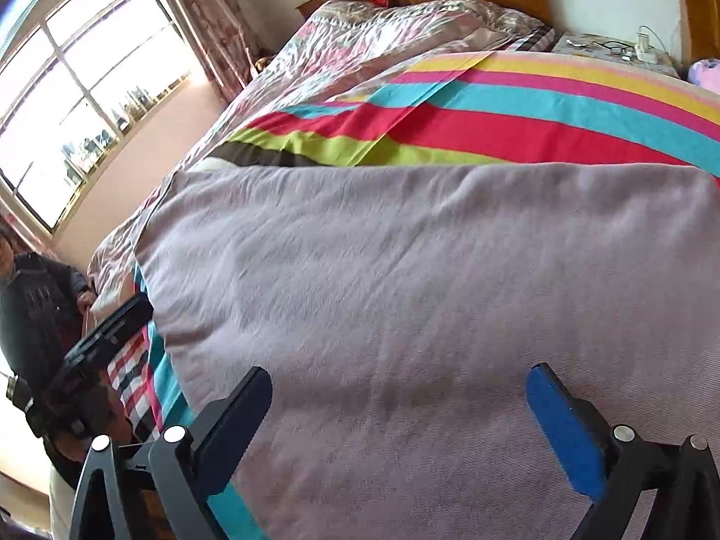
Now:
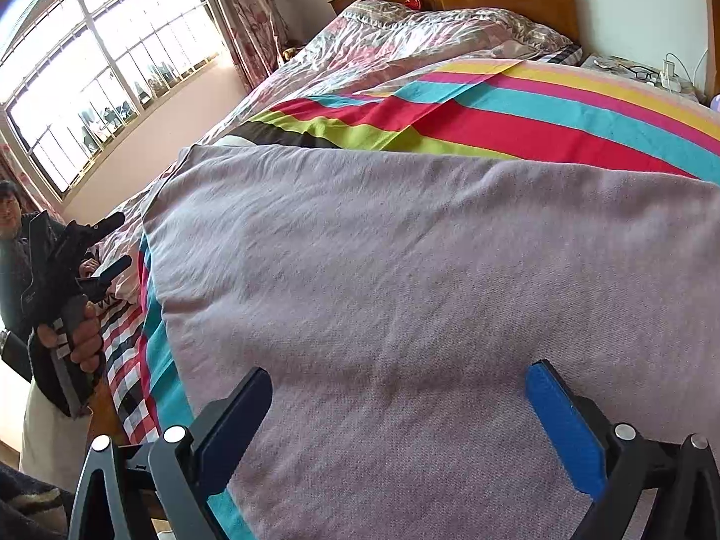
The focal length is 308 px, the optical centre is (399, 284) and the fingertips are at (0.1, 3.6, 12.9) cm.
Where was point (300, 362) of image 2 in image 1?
[301, 385]
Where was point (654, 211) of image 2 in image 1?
[633, 203]
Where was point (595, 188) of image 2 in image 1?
[573, 186]
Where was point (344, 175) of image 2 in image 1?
[324, 194]
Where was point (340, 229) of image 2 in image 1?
[326, 250]
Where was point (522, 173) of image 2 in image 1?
[498, 177]
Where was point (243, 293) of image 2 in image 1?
[240, 321]
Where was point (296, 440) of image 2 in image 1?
[306, 459]
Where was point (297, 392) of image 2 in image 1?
[302, 415]
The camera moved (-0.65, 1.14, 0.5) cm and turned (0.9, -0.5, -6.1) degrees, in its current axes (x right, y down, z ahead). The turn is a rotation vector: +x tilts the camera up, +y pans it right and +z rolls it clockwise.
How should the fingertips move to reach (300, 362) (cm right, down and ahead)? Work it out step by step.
In image 1: (301, 385)
Lens distortion: too large to triangulate
Estimated depth: about 15.3 cm
Right of the camera: about -5.3 cm
Down from the camera: about 4.1 cm
From the fingertips = (right, down, depth) - fingertips = (-5.3, 4.1, 15.3) - (0.1, 3.6, 12.9) = (-5.4, 0.5, 2.4) cm
Is that point where the fingertips would close? no
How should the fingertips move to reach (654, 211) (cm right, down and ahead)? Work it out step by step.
In image 1: (633, 203)
Lens distortion: too large to triangulate
Estimated depth: about 12.1 cm
Right of the camera: about 13.9 cm
Down from the camera: about -4.0 cm
From the fingertips = (right, down, depth) - fingertips = (13.9, -4.0, 12.1) - (0.1, 3.6, 12.9) = (13.8, -7.6, -0.8) cm
Is that point where the fingertips would close? no
